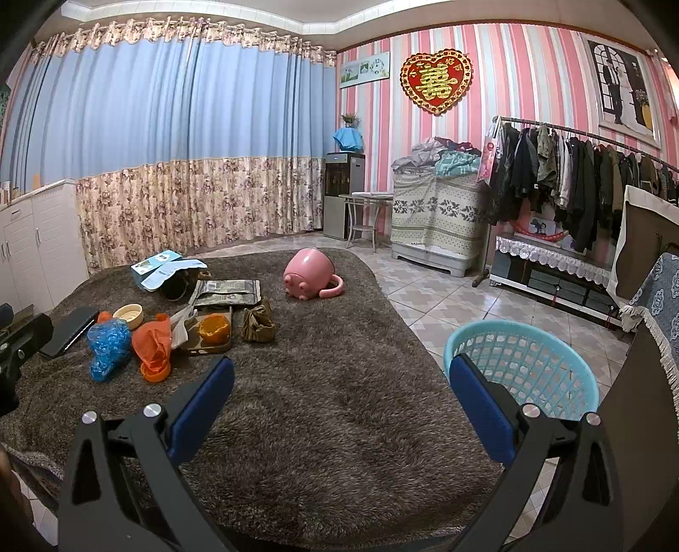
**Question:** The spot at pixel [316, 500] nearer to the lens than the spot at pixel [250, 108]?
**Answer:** yes

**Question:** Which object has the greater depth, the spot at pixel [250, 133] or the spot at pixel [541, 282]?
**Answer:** spot at pixel [250, 133]

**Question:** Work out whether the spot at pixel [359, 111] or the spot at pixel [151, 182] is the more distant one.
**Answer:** spot at pixel [359, 111]

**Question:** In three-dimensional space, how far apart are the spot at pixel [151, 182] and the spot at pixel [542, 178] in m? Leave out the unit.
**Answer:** 3.12

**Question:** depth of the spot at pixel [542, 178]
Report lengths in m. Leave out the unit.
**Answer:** 1.29

